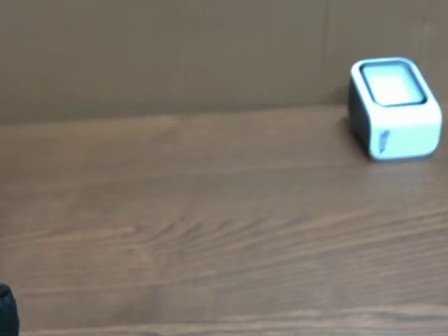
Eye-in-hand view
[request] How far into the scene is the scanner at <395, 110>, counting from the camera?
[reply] 51.6 cm.
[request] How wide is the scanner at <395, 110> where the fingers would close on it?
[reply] 11.4 cm.
